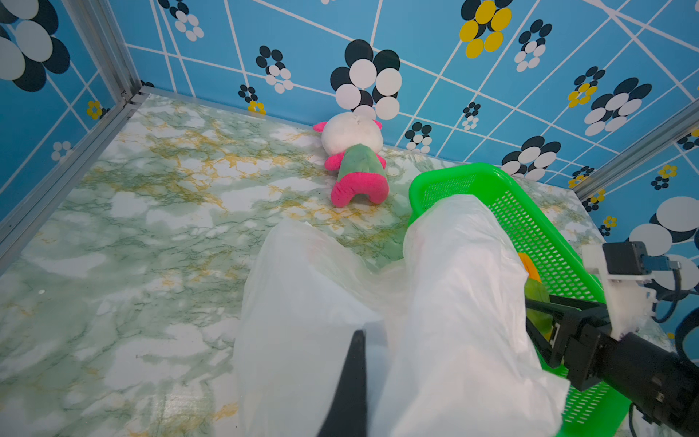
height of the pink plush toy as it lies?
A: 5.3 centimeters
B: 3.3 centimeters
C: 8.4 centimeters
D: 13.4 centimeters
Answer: C
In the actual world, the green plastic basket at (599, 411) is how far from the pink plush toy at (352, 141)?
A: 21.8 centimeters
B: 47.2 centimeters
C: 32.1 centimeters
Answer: B
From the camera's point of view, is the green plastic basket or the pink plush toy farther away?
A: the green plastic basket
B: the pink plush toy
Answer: B
